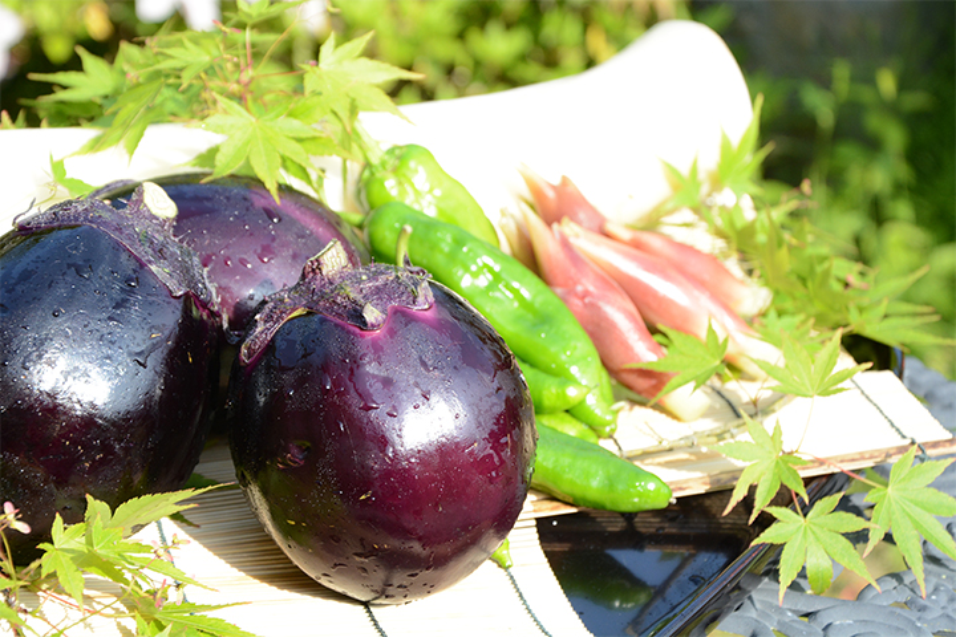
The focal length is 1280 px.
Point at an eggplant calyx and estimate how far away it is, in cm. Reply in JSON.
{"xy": [134, 236], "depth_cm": 42.4}
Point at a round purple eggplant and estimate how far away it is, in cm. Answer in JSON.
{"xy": [379, 430], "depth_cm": 38.3}
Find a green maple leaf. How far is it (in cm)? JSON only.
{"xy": [815, 543], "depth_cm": 43.9}
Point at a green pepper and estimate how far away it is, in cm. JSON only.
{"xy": [501, 300], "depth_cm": 51.0}
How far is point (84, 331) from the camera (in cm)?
39.6
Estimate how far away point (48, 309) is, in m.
0.396
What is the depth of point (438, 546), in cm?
39.4
